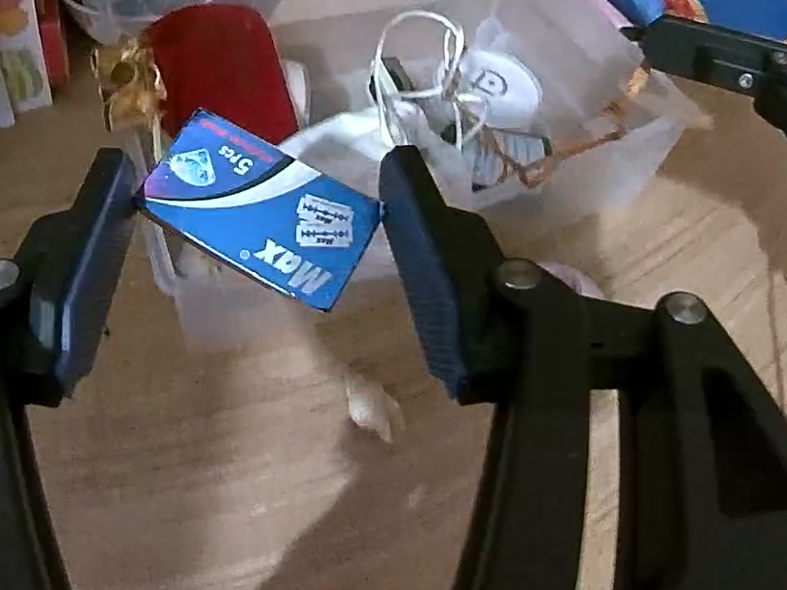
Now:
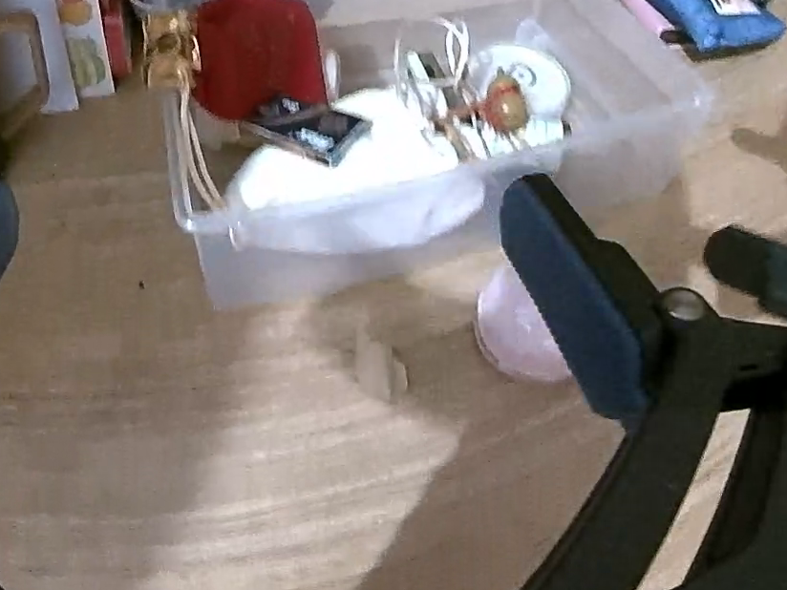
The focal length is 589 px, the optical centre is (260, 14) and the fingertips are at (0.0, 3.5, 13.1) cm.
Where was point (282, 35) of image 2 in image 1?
[241, 49]
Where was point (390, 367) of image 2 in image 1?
[384, 405]
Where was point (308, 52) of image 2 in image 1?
[269, 66]
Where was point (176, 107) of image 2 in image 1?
[141, 145]
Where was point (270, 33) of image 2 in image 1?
[229, 47]
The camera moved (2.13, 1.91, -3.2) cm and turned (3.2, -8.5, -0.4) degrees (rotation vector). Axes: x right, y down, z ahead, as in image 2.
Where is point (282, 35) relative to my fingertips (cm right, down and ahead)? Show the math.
Same point in image 1: (241, 49)
Lens distortion: small
With the camera's turn undone = (241, 49) rotated by (-3.2, 8.5, 0.4) degrees = (328, 83)
Disparity in y = 83 - 35 = 48 px
Pixels from centre = 83 - 14 = 69 px
Depth = (focal length * move down - pixels from centre * move ahead) / disparity = (589 * 1.91 - 69 * (-3.2)) / 48 = (1124.99 - (-220.8)) / 48 = 1345.79 / 48 = 28.0 cm
Right of the camera = (x - centre x) * depth / focal length = (282 - 260) * 28.0 / 589 = 1.0 cm
Down from the camera = (y - centre y) * depth / focal length = (35 - 14) * 28.0 / 589 = 1.0 cm
From the fingertips = (right, down, depth) - fingertips = (1.0, 1.0, 28.0) - (0.0, 3.5, 13.1) = (1.0, -2.5, 14.9) cm
Would closing now pinch that exact spot? no
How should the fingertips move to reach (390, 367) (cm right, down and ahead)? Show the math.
Same point in image 1: (384, 405)
Lens distortion: too large to triangulate
Estimated depth: about 20.3 cm
Right of the camera: about 5.3 cm
Down from the camera: about 14.3 cm
From the fingertips = (right, down, depth) - fingertips = (5.3, 14.3, 20.3) - (0.0, 3.5, 13.1) = (5.3, 10.8, 7.2) cm
Would closing now pinch that exact spot? no
